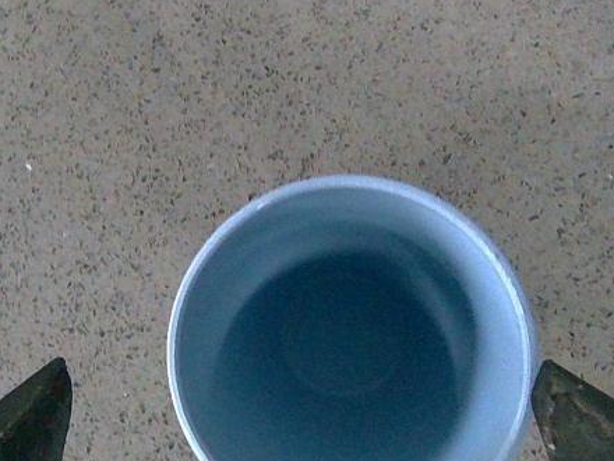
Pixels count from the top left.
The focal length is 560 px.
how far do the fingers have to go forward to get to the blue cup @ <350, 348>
3.7 inches.
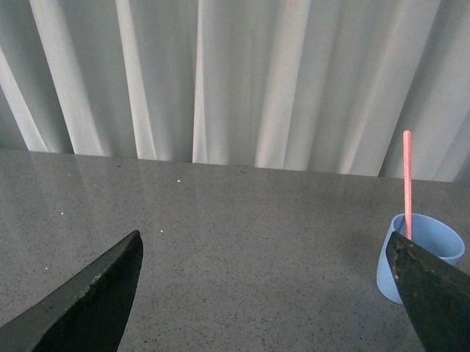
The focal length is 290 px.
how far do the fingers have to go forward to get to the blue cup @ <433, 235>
8.1 inches.
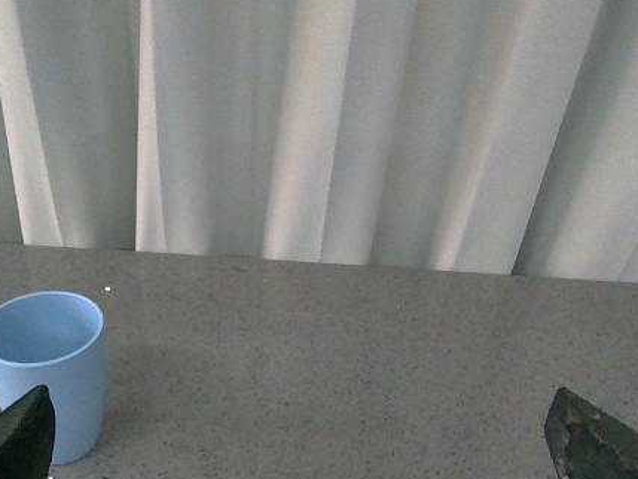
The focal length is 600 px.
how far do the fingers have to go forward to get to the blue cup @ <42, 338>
10.7 inches.
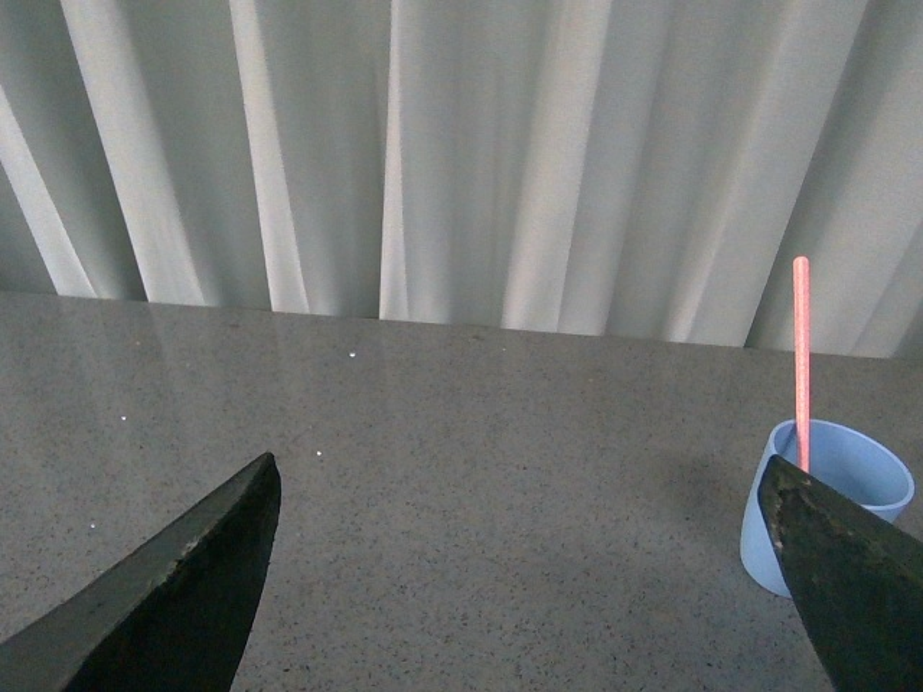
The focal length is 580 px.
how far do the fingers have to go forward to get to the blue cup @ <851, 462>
8.1 inches.
